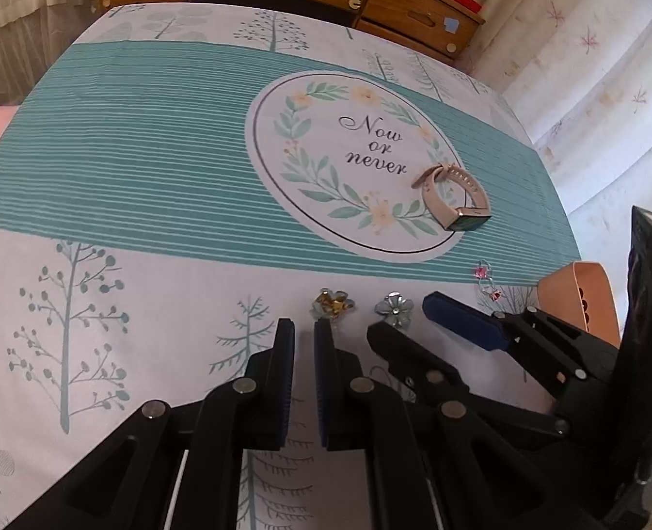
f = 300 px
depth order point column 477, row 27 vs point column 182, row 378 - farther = point column 477, row 27
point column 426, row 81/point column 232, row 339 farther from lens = point column 426, row 81
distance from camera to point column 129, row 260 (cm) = 13.5
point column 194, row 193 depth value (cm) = 16.2
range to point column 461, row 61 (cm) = 71.3
